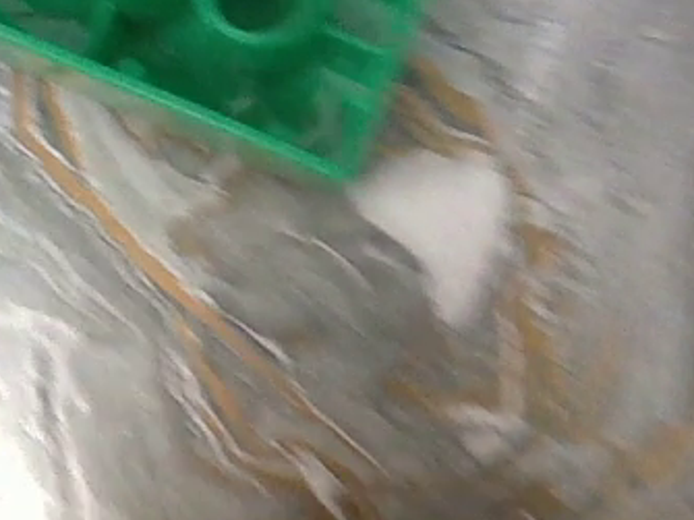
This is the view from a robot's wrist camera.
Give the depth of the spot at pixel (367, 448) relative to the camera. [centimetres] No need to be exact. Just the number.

10

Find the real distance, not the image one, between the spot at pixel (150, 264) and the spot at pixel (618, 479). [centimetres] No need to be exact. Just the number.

7

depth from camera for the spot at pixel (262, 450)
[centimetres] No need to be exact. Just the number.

10

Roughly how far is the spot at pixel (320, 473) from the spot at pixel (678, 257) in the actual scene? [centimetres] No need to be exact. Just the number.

5

